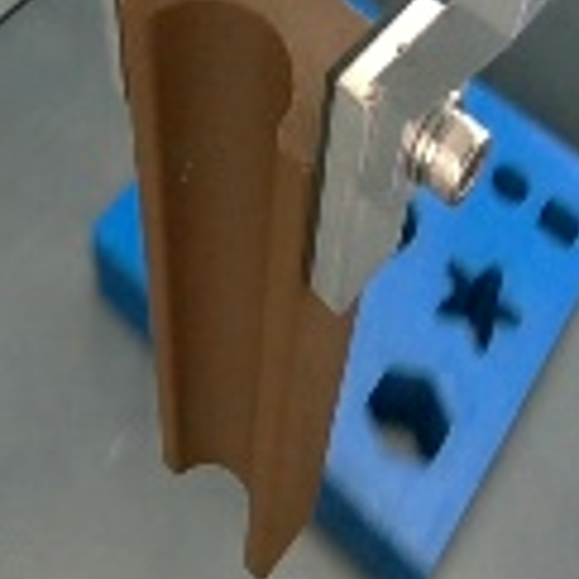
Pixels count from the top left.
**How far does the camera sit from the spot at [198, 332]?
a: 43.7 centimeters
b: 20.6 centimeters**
b

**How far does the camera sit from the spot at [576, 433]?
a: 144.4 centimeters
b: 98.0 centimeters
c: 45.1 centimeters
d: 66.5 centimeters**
c

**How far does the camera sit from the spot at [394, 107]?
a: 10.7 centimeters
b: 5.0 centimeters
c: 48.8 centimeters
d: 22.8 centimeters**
a

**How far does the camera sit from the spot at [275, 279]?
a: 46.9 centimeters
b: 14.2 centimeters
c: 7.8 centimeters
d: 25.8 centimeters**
b

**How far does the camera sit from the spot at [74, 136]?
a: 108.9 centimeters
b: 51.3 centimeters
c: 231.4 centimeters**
b

